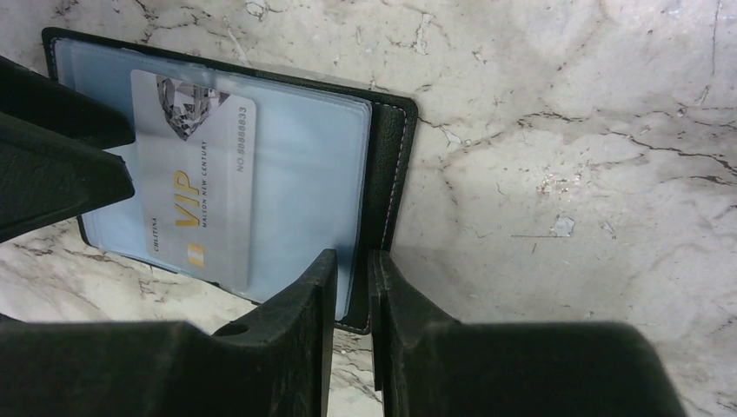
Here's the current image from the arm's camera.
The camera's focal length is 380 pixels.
**Tell me which of the spot at pixel 406,212 and the spot at pixel 644,46 is more distant from the lens.**
spot at pixel 406,212

**which one is more distant the spot at pixel 524,236 or the spot at pixel 354,373**
spot at pixel 354,373

**What's the distance to the spot at pixel 236,220 from the camera position? Measure in millimetres. No need to be exact. Number only.**
157

**Please verify whether the lens is less than 79 millimeters from the spot at pixel 234,238. (Y/N)**
N.

**Estimate the distance between the camera and the spot at pixel 285,60. Measure in millimetres. No need to be exact. Number only.**
134

